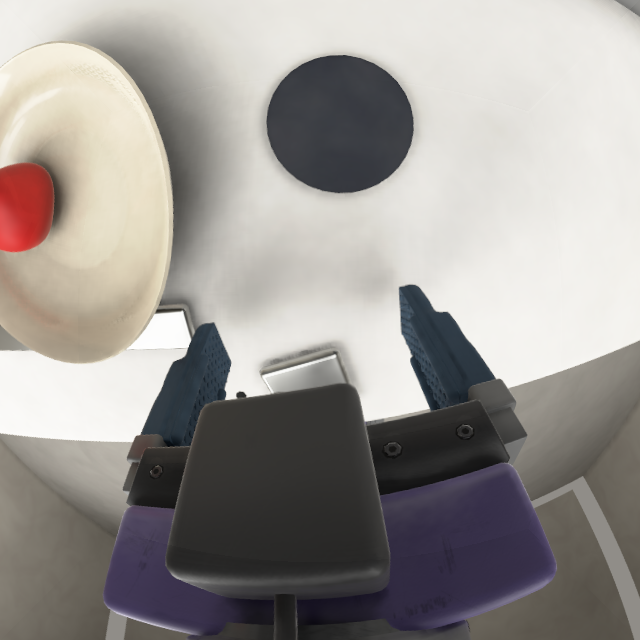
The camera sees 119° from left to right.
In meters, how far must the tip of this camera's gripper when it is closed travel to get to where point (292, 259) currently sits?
0.038

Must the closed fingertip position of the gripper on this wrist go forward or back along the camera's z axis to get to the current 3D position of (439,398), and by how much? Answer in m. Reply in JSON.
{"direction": "back", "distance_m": 0.051}

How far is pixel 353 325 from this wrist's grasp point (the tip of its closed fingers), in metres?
0.039

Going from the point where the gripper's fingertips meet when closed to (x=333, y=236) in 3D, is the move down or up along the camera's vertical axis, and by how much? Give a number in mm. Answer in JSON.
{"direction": "up", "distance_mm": 47}

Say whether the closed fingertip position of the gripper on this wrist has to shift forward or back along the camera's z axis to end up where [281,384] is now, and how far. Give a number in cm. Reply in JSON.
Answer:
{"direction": "forward", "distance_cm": 4.0}

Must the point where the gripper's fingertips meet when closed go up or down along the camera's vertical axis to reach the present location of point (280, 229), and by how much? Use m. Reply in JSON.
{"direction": "up", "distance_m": 0.050}

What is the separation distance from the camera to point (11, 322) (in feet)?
0.411

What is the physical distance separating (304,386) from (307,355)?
0.076 ft

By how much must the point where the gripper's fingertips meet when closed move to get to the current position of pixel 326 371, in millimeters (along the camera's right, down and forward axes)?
(10, 29, 36)

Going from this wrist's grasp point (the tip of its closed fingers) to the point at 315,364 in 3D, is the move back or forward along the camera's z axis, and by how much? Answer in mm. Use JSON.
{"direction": "forward", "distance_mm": 33}

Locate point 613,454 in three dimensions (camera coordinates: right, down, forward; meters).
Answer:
(3.367, 1.543, 2.141)

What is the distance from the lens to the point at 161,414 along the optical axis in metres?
0.099

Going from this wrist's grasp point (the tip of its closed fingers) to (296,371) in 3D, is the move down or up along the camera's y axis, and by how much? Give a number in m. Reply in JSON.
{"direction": "down", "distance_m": 0.029}

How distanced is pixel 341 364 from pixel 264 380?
0.051 m

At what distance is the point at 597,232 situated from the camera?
0.157 m

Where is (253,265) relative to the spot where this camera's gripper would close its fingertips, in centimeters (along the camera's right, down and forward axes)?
(-3.1, -3.3, 0.6)

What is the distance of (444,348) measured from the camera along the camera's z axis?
10.4 cm

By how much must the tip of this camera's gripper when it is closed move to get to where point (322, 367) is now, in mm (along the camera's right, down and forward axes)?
(7, 26, 34)

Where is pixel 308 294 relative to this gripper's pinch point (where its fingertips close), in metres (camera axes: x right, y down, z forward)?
(-0.001, -0.018, 0.017)

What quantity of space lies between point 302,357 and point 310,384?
0.068 ft
